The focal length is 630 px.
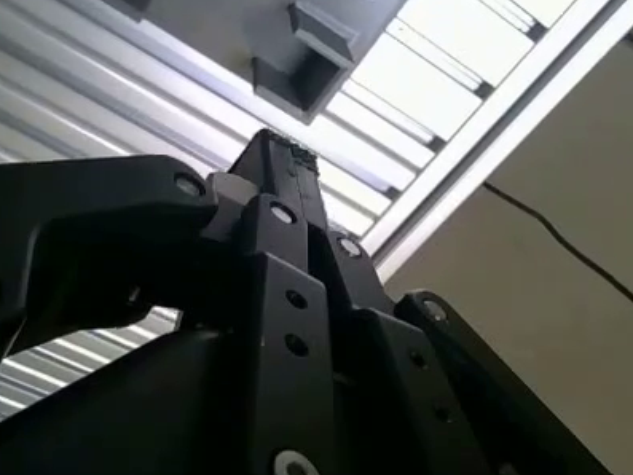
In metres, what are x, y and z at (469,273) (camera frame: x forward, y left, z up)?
(1.510, -0.351, -0.081)

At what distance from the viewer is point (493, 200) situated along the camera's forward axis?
4.572 ft

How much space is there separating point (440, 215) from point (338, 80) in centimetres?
13.9

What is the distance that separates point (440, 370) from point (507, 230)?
1.406m

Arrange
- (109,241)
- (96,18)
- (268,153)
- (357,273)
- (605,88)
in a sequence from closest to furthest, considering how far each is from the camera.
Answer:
(109,241) → (357,273) → (268,153) → (96,18) → (605,88)

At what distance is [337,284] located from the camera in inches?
4.39

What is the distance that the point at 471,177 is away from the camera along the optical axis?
383 mm

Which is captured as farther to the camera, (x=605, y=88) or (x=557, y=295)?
(x=557, y=295)

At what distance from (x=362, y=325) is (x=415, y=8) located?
10.28 inches

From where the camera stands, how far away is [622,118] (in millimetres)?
1307

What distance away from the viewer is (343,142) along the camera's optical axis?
1.195 feet

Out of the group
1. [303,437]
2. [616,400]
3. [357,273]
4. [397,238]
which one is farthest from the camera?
[616,400]

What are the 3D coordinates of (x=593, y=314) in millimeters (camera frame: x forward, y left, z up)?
(1607, -667, -184)

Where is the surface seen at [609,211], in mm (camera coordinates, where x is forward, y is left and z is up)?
(1437, -637, 60)

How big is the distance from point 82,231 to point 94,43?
0.856 ft

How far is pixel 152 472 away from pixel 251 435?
11mm

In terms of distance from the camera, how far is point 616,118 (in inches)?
51.42

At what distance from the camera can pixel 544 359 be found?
1.705 m

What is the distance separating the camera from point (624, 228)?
1.468 metres

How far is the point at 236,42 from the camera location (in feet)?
1.036

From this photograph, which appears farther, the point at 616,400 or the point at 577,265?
the point at 616,400

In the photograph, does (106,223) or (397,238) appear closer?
(106,223)
